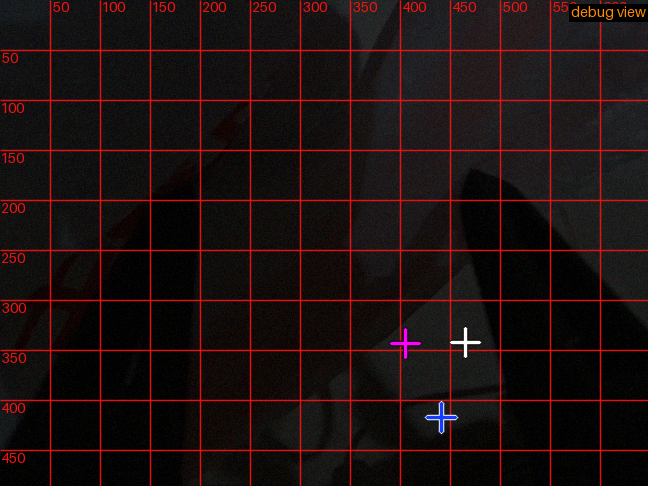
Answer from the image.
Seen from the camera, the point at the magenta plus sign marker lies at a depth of 44.1 centimeters.
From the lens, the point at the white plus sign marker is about 44.6 centimeters away.
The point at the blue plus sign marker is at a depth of 46.0 centimeters.
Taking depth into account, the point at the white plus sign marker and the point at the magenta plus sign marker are 4.2 centimeters apart.
